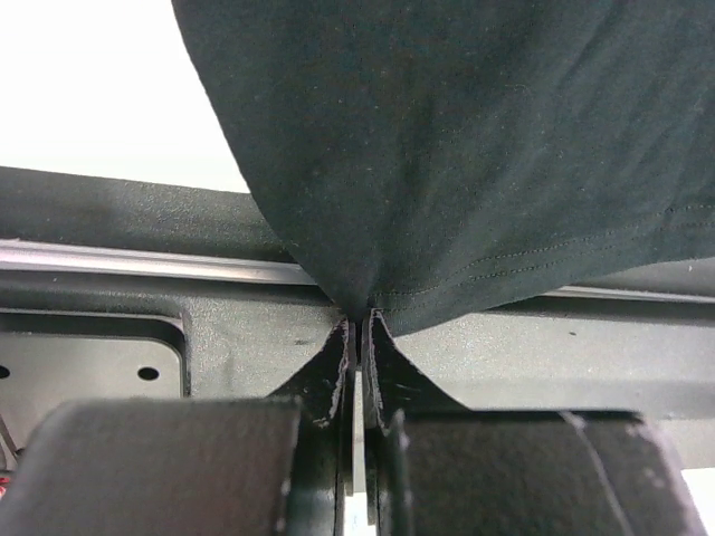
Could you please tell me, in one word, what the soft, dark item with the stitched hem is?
Cloth

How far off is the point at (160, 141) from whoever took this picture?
About 4.1 inches.

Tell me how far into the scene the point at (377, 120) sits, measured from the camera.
About 4.6 inches.

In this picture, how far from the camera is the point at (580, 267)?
About 6.2 inches.

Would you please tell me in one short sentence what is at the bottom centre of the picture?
It is a gripper with two dark fingers.

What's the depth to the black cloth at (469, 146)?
About 4.9 inches.

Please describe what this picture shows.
A gripper is holding a dark piece of fabric by its corner above a grey surface with a metallic strip running across it, with bright white areas beyond.

